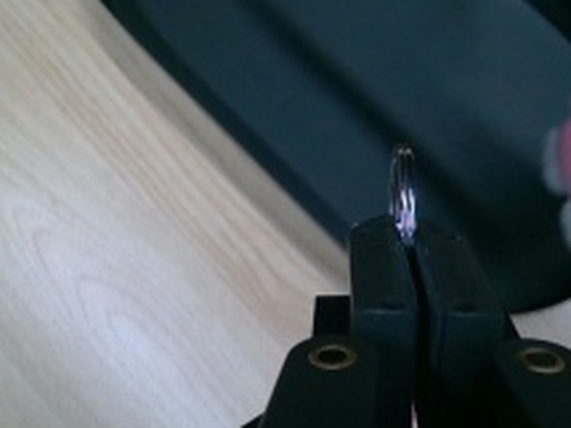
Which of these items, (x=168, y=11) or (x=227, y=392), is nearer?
(x=227, y=392)

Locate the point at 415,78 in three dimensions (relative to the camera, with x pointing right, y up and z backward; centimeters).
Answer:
(6.0, 6.1, -26.1)

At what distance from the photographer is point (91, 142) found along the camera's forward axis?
28.0cm

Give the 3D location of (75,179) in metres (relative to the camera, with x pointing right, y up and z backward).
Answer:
(-0.094, 0.015, -0.277)

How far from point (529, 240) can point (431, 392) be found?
183 mm

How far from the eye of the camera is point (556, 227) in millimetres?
238

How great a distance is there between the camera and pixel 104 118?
28.1 centimetres

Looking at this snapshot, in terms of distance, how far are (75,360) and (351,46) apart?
18.7 cm

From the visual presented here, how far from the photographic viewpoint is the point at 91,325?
0.864 ft

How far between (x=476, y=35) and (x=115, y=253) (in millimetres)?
191

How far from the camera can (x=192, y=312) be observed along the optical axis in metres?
0.258

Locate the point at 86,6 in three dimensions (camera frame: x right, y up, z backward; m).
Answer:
(-0.093, 0.098, -0.293)

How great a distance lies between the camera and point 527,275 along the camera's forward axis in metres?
0.237

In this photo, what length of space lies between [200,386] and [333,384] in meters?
0.196

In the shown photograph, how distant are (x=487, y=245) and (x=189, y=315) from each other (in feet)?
0.438

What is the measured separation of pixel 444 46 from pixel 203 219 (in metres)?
0.135

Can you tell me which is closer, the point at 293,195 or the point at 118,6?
the point at 293,195

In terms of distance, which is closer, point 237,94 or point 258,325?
point 258,325

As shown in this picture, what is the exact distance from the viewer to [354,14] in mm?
271

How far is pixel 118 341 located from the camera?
0.260 metres

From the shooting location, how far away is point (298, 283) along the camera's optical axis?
0.253 metres
